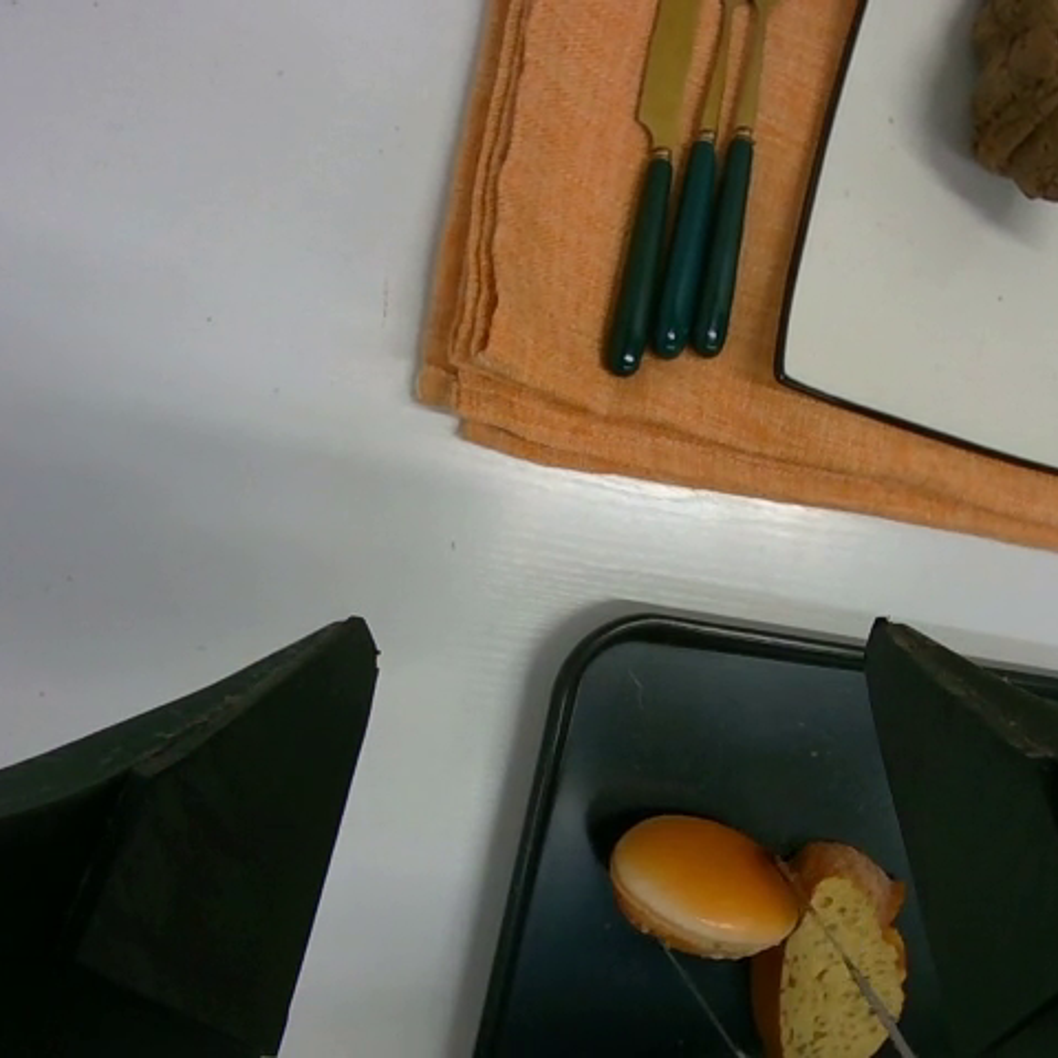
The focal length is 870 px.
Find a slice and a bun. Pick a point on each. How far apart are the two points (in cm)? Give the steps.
Slice: at (812, 1008), depth ≈ 39.1 cm
Bun: at (699, 887), depth ≈ 34.3 cm
Difference in the image plane ≈ 9.3 cm
Depth difference = 39.1 - 34.3 = 4.8 cm
Distance = sqrt(difference in the image plane^2 + depth difference^2) = sqrt(9.3^2 + 4.8^2) = 10.5 cm
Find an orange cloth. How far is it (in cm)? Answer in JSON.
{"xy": [552, 144], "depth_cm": 30.4}
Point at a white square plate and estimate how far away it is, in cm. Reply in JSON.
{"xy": [997, 320], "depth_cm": 37.4}
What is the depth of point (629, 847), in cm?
35.6
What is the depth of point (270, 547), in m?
0.311
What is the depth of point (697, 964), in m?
0.397
